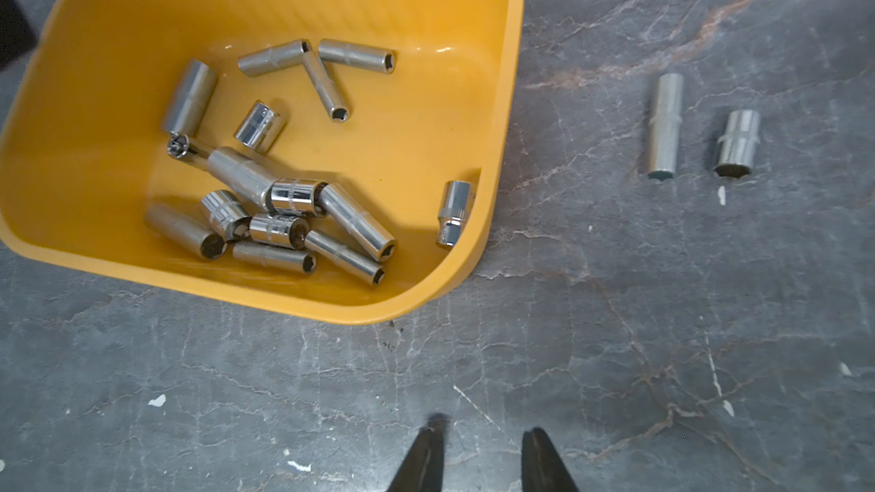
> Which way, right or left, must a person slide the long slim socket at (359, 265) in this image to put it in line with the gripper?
right
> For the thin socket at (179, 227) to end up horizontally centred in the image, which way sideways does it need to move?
right
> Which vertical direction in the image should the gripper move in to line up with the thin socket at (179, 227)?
up
